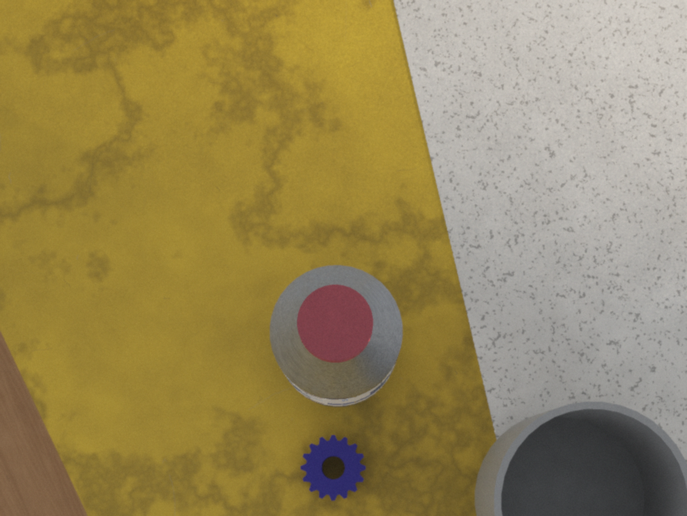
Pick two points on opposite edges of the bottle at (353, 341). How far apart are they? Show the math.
Actual size ≈ 5.5 cm
Edges: (272, 314), (397, 356)
Apparent size = sqrt((397 - 272)^2 + (356 - 314)^2) = 132 px
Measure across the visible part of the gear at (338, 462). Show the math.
Actual size ≈ 2.5 cm
Edges: (310, 482), (355, 452)
Apparent size = sqrt((355 - 310)^2 + (482 - 452)^2) = 54 px
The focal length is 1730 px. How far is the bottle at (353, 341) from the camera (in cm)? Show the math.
Distance from the camera = focal length * actual size / apparent size = 1730 * 5.5 / 132 = 72.1 cm
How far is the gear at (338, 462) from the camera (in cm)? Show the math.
Distance from the camera = focal length * actual size / apparent size = 1730 * 2.5 / 54 = 80.1 cm
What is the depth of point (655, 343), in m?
0.814
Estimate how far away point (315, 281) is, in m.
0.712
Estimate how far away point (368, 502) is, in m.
0.807
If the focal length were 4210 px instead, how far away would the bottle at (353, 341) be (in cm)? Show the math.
Distance from the camera = focal length * actual size / apparent size = 4210 * 5.5 / 132 = 175.4 cm
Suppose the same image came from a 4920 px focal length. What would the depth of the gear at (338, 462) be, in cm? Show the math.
Distance from the camera = focal length * actual size / apparent size = 4920 * 2.5 / 54 = 227.8 cm
